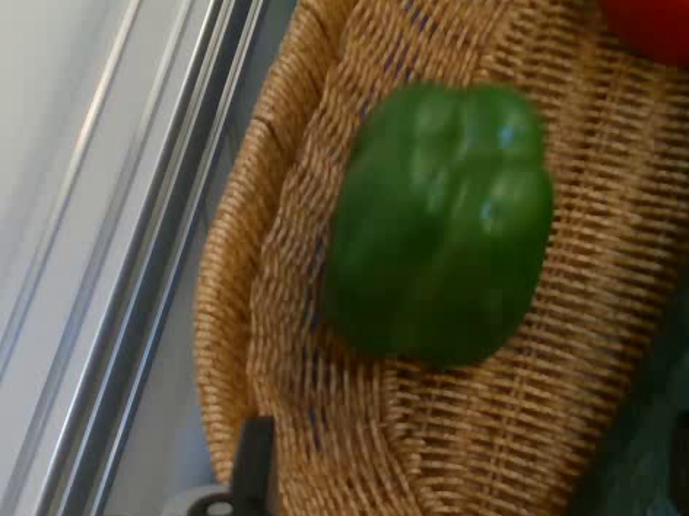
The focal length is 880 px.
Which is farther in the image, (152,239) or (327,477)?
(152,239)

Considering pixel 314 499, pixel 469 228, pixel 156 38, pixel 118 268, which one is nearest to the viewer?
pixel 469 228

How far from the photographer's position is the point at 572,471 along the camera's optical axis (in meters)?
0.295

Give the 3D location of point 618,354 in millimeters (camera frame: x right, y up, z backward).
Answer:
(92, -33, -304)

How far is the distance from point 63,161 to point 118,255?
68 millimetres

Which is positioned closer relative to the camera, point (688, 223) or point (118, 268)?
point (688, 223)

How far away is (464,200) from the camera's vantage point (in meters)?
0.255

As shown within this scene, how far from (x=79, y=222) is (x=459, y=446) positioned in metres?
0.226

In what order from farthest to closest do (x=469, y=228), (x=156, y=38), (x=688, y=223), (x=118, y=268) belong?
(x=156, y=38)
(x=118, y=268)
(x=688, y=223)
(x=469, y=228)

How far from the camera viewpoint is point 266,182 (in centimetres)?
29.7

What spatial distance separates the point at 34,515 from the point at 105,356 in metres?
0.077

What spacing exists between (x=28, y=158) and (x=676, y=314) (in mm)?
319

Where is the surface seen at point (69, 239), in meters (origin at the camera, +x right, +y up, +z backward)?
(-0.134, 0.009, -0.427)

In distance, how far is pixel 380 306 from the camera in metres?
0.273

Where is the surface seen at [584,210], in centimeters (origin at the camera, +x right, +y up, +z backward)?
(8.7, 1.7, -32.6)

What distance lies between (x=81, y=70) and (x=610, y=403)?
0.319 meters

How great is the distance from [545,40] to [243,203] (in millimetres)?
145

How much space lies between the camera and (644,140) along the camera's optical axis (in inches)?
12.94

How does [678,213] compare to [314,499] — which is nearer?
[314,499]

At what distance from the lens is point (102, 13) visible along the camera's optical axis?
47.7 centimetres

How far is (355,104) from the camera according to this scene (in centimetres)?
33.0

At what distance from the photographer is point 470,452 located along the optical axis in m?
0.305

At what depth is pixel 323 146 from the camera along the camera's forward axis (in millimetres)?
320
